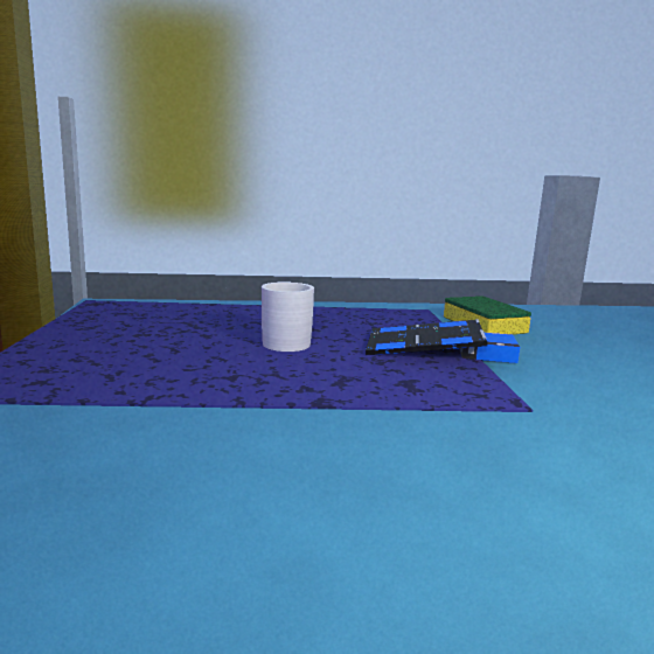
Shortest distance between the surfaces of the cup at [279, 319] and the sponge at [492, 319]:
8.7 inches
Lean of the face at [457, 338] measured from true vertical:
80 degrees
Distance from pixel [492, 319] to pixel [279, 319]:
10.5 inches
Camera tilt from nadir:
75 degrees
